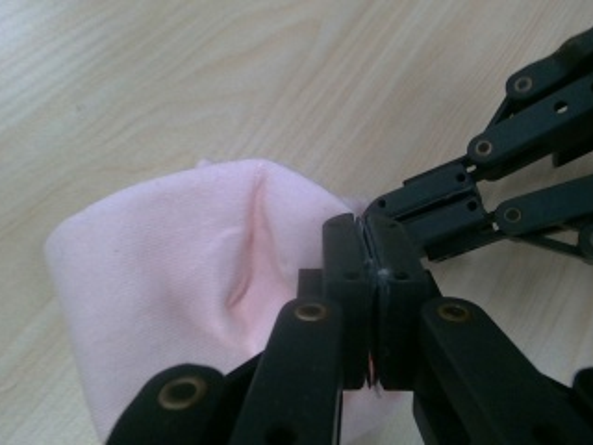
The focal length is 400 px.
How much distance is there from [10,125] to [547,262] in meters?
0.22

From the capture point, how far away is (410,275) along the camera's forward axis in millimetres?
76

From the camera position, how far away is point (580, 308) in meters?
0.16

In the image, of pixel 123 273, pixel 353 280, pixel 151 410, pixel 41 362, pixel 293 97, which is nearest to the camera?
pixel 151 410

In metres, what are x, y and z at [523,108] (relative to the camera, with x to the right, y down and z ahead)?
(0.072, -0.036, 0.123)

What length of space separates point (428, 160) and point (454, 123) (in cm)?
2.6

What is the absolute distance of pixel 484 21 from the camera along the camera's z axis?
21.2 cm

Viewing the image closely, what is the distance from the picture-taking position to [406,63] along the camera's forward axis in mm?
193

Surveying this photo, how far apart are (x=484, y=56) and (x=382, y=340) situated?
18.5 centimetres

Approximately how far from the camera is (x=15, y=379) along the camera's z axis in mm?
127

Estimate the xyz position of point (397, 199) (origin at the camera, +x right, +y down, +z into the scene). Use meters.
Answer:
(0.034, -0.008, 0.132)

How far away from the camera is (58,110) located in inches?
6.38

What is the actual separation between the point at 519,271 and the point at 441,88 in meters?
0.09

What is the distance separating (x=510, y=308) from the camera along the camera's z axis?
0.501 ft

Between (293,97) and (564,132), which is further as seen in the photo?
(293,97)

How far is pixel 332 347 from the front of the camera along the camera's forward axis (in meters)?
0.06

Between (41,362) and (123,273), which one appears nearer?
(123,273)
